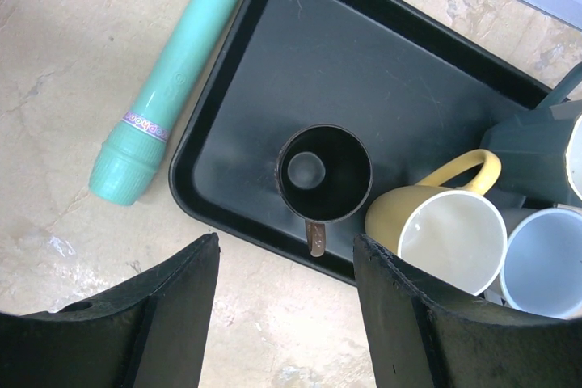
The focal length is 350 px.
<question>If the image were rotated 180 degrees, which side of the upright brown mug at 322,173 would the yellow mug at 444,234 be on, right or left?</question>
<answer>left</answer>
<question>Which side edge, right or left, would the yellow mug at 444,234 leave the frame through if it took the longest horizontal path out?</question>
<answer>left</answer>
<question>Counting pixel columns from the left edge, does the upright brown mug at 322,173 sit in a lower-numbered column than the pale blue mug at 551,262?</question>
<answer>yes</answer>
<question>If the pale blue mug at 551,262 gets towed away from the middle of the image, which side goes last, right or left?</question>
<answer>left</answer>
